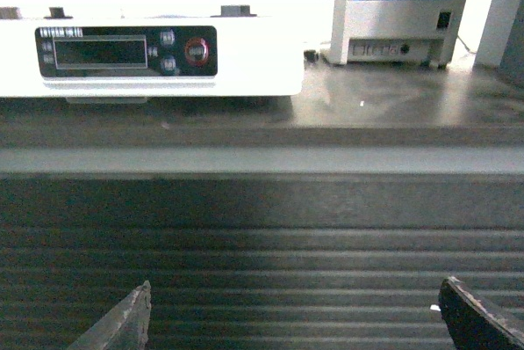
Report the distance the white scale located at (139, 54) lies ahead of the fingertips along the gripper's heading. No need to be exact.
~0.22 meters
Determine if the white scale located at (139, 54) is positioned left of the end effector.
Yep
